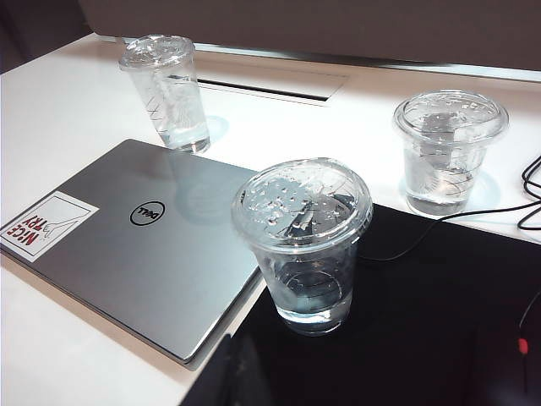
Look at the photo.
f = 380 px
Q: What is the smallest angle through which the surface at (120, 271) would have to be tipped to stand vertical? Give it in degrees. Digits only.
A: 89
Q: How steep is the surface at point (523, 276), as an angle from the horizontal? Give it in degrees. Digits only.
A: 0
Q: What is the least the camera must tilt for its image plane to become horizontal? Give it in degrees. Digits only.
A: 49
